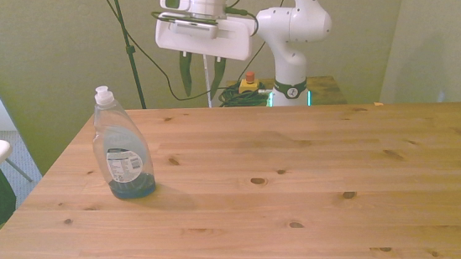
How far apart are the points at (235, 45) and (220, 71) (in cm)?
6.5
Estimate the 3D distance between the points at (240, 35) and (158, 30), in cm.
17.0
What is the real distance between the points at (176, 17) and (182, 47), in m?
0.060
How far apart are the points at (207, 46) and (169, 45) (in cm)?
8.3
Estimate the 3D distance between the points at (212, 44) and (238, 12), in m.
0.079
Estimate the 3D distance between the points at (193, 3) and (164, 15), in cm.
7.4
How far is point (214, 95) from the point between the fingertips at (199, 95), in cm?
4.0
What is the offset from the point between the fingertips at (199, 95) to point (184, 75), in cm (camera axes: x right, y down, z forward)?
-3.0, -3.9, -2.2
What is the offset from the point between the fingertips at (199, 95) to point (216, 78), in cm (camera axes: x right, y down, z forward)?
4.0, -3.2, -3.5
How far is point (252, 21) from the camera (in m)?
0.643
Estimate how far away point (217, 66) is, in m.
0.684
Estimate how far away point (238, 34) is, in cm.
64.4
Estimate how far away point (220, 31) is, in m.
0.650
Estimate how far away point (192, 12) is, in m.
0.622
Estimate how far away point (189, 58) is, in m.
0.699
